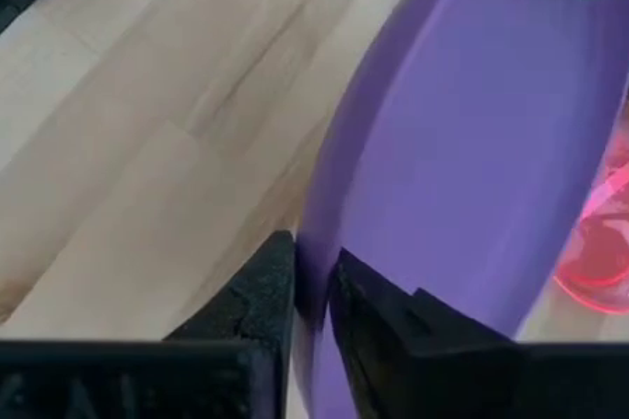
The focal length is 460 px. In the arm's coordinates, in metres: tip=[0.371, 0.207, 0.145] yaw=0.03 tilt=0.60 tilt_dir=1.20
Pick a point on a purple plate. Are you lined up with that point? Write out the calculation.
Purple plate: pixel (464, 146)
Going straight down, the gripper lands at: (213, 251)
Error right in the picture ≈ 0.058 m
Error up in the picture ≈ 0.032 m
Picture right, in the arm's axes = (cos(yaw), sin(yaw)) = (cos(0.03), sin(0.03)) = (1.000, 0.030)
Picture up, in the arm's axes = (-sin(yaw), cos(yaw)) = (-0.030, 1.000)
Move = error right * picture right + error up * picture up = 0.058 * (1.000, 0.030) + 0.032 * (-0.030, 1.000) = (0.057, 0.034) m
Target = tip + move = (0.371, 0.207) + (0.057, 0.034) = (0.428, 0.241) m
Distance to move = sqrt(0.057^2 + 0.034^2) = 0.066 m
Lined up (within 0.02 m)? 0.066 >= 0.02, so no
